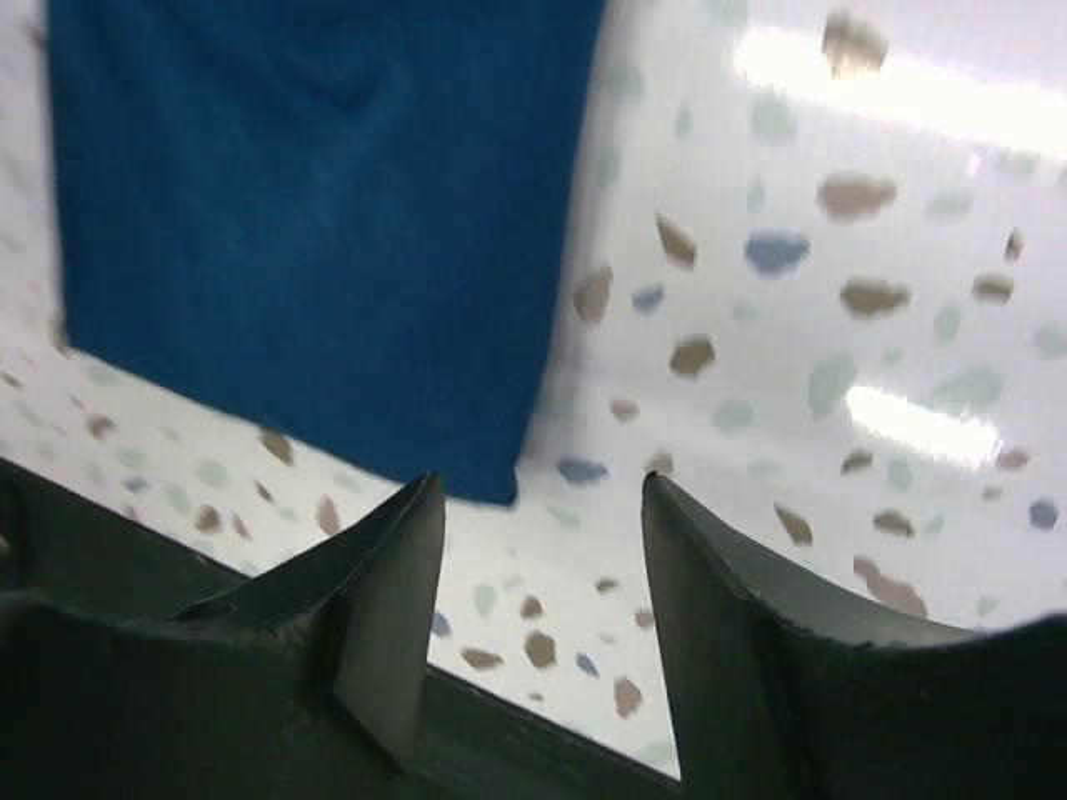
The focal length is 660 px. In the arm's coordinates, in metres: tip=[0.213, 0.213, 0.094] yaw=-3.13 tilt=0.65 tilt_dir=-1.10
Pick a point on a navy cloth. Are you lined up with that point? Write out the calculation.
Navy cloth: pixel (312, 192)
Where the gripper would land if it went straight down: (626, 388)
Error right in the picture ≈ -0.115 m
Error up in the picture ≈ 0.066 m
Picture right, in the arm's axes = (cos(yaw), sin(yaw)) = (cos(-3.13), sin(-3.13)) = (-1.000, -0.012)
Picture up, in the arm's axes = (-sin(yaw), cos(yaw)) = (0.012, -1.000)
Move = error right × picture right + error up × picture up = -0.115 × (-1.000, -0.012) + 0.066 × (0.012, -1.000) = (0.116, -0.065) m
New position = tip + move = (0.213, 0.213) + (0.116, -0.065) = (0.329, 0.148) m
Length of the move = √(0.116² + (-0.065)²) = 0.133 m
Lined up (within 0.02 m)? 0.133 ≥ 0.02, so no
